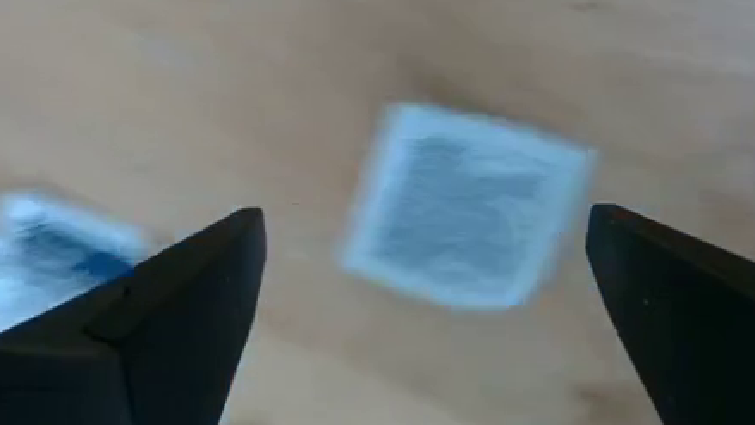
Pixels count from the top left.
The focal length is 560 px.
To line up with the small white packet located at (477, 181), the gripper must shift right.
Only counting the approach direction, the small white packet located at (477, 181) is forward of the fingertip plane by 3.6 centimeters.
